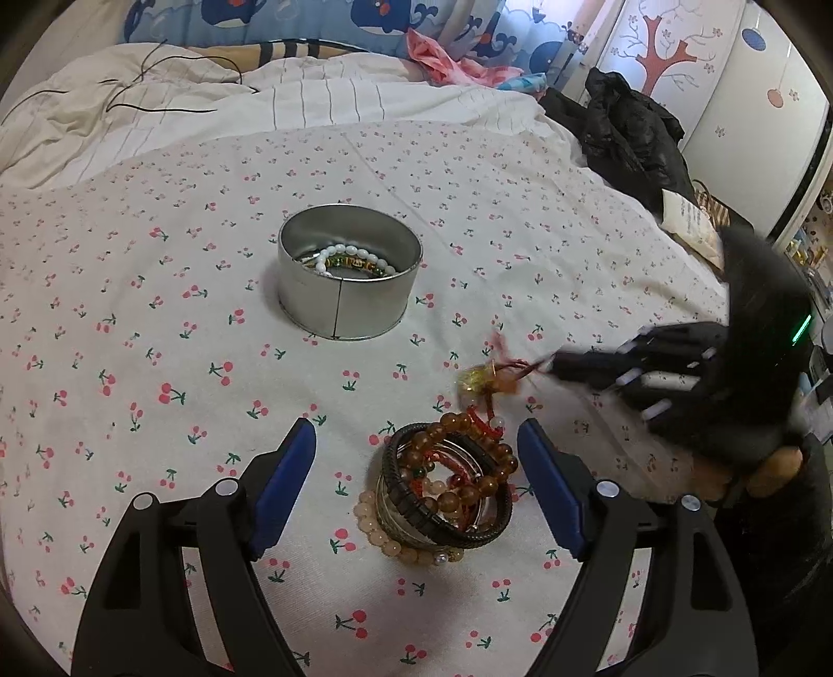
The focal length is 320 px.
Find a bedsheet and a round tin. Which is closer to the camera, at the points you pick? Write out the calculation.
Bedsheet: at (154, 365), depth ≈ 15.0 cm
Round tin: at (345, 306), depth ≈ 18.6 cm
Comparison: 15.0 < 18.6
Closer: bedsheet
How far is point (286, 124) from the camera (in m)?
0.427
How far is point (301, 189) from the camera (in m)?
0.304
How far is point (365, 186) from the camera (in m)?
0.331
